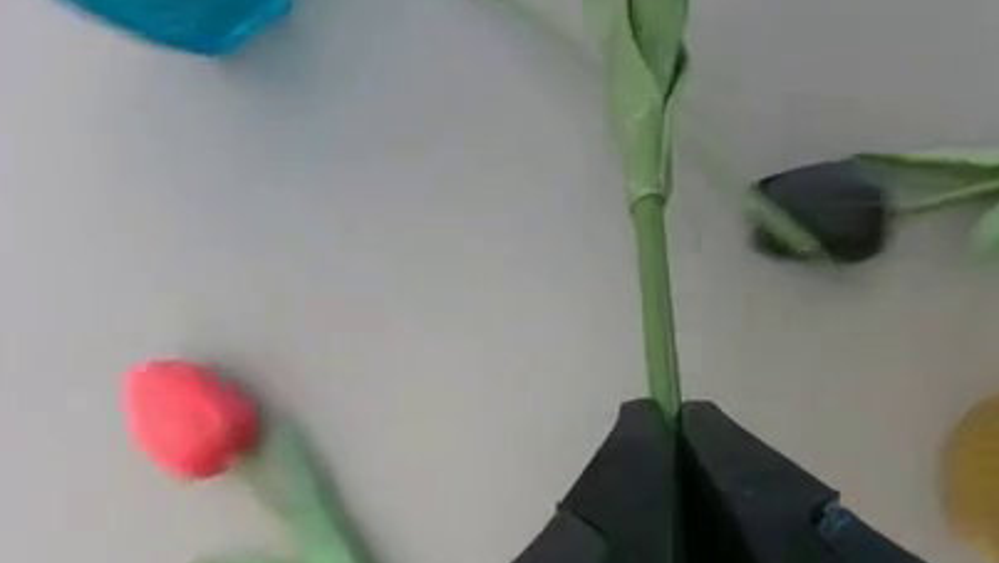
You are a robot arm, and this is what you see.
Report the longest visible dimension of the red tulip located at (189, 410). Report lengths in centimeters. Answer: 4.6 centimeters
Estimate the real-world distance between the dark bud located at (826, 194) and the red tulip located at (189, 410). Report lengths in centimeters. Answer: 22.3 centimeters
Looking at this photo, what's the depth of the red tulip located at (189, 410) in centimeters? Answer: 26.8 centimeters
